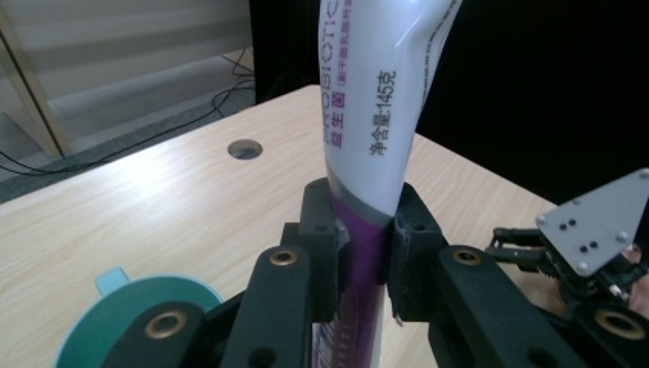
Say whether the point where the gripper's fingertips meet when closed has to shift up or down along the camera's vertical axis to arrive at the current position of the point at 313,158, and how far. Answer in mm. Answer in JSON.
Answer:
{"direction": "up", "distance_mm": 44}

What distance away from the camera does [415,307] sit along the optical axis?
0.08 m

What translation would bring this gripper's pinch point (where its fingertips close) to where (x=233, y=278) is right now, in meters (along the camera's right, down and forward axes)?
(-0.099, 0.085, 0.212)

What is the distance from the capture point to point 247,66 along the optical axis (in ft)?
6.96

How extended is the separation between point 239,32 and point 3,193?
117.7 cm

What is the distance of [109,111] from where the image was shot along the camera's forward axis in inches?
59.01

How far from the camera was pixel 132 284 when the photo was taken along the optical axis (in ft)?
0.67

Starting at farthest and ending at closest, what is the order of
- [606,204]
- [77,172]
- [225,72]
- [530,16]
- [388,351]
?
[225,72] → [77,172] → [530,16] → [388,351] → [606,204]

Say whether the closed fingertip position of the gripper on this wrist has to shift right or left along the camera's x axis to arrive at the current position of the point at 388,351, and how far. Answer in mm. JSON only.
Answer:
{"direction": "right", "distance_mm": 46}

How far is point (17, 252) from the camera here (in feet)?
1.03

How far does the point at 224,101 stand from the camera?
6.167ft

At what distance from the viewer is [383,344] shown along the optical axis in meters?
0.30

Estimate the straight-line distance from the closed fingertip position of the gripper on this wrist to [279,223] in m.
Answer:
0.28

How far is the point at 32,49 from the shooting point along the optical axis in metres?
1.06

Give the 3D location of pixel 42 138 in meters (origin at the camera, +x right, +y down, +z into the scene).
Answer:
(-1.049, -0.169, 1.222)

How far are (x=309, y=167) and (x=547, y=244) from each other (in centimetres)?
29.3

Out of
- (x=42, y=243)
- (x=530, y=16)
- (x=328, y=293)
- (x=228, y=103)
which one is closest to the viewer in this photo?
(x=328, y=293)

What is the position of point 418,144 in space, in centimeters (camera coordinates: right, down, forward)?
(15.5, -6.5, 54.9)

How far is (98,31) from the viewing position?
3.880 feet

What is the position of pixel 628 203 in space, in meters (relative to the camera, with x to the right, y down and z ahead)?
(0.219, 0.014, 0.238)

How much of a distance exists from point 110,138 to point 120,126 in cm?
7.7

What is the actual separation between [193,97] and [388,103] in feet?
6.36

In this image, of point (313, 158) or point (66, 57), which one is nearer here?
point (313, 158)

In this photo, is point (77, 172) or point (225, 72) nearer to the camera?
point (77, 172)

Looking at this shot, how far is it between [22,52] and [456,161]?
1.34 metres

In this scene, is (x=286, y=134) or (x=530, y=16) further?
(x=530, y=16)

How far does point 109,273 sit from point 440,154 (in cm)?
47.1
